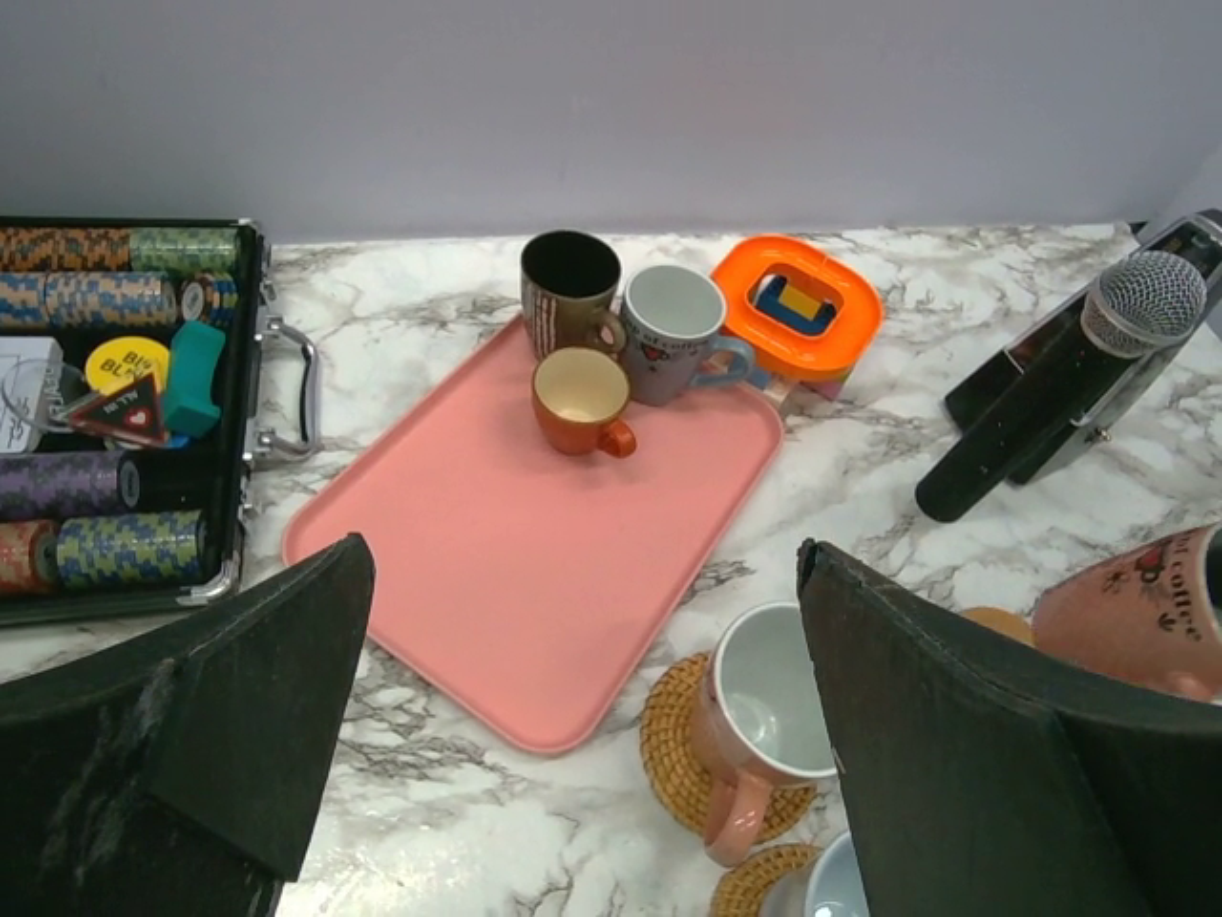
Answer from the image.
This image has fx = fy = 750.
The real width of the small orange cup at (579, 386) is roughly 6 cm.
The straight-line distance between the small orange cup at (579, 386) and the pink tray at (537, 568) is 12 cm.
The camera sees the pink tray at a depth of 47 cm.
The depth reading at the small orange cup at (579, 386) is 49 cm.
